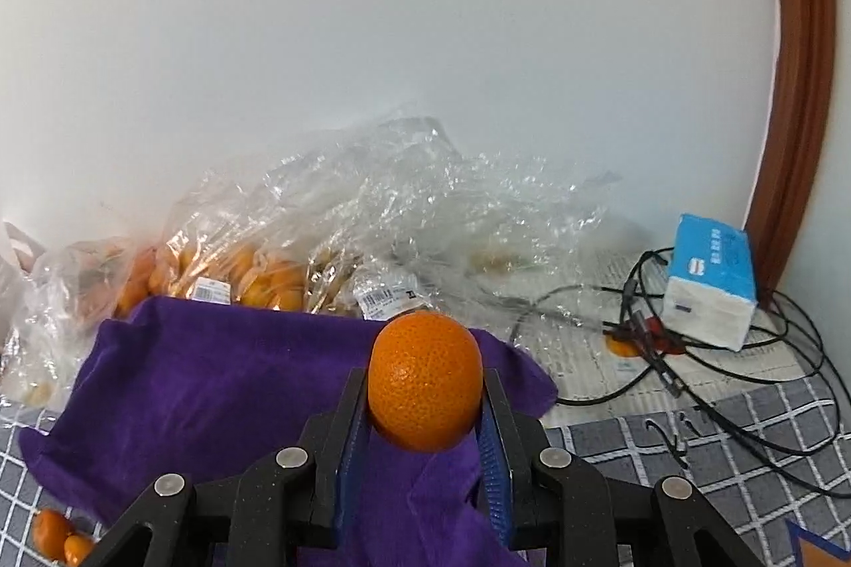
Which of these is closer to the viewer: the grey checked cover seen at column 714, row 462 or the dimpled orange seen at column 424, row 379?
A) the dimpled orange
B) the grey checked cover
A) the dimpled orange

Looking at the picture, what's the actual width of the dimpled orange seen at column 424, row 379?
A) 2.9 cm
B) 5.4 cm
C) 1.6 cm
A) 2.9 cm

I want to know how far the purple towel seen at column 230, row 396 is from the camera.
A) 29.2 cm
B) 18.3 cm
A) 29.2 cm

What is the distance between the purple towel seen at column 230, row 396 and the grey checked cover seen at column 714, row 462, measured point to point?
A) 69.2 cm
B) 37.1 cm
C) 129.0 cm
B) 37.1 cm

